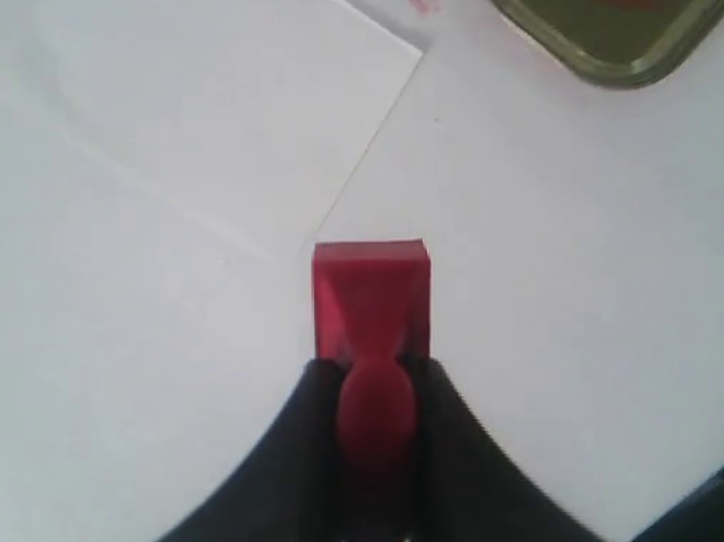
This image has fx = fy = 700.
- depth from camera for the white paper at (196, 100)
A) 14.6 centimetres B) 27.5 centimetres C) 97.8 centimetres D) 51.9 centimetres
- B
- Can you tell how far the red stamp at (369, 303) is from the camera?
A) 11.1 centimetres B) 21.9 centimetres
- A
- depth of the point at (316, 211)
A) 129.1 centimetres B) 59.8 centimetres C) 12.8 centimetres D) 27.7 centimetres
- D
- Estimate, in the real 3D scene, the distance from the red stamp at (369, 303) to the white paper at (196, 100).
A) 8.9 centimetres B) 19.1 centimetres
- B
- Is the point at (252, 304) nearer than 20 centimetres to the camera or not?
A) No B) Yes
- A
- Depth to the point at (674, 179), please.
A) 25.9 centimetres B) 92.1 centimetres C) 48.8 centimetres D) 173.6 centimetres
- A
